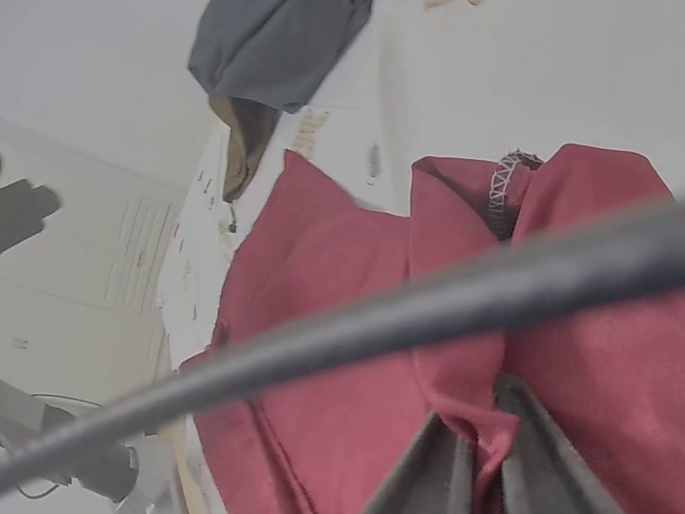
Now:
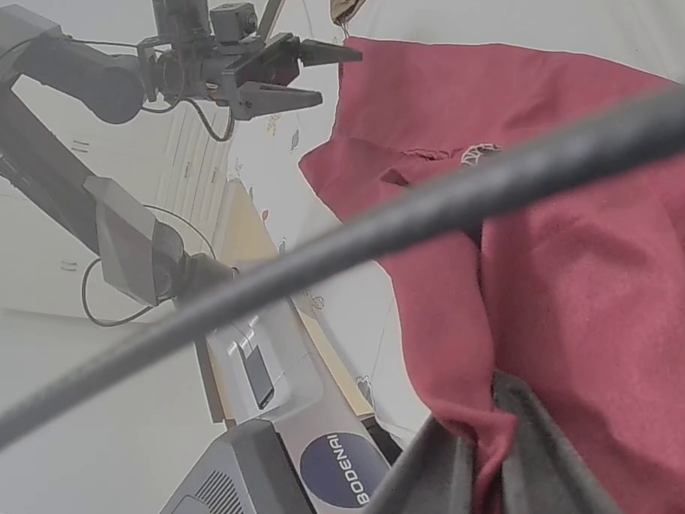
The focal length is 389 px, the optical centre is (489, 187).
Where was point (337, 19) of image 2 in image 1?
[227, 196]
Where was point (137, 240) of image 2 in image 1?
[37, 432]
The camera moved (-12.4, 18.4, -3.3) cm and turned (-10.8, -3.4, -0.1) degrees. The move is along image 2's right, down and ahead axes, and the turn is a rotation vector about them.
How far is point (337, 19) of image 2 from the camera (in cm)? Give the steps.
In image 1: (227, 196)
Lens distortion: too large to triangulate
Depth by eye ≈ 58.2 cm
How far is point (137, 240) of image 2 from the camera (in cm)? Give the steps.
In image 1: (37, 432)
Lens distortion: too large to triangulate
Depth by eye ≈ 36.1 cm
